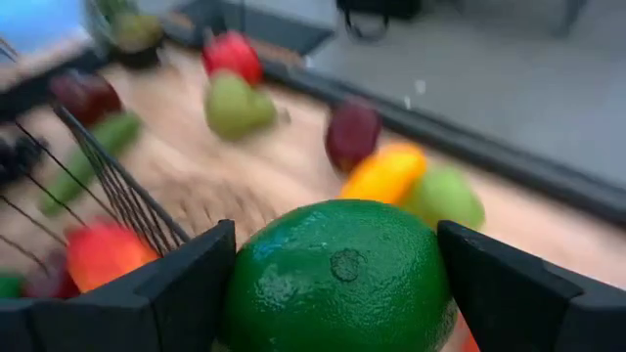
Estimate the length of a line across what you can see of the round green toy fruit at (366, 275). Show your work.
Physical size ~ 6.3 cm
Opposite edges: (231, 275), (446, 275)
Apparent size = 446 - 231 = 215 px
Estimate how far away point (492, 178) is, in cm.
36.7
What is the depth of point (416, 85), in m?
1.809
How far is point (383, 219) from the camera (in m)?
0.096
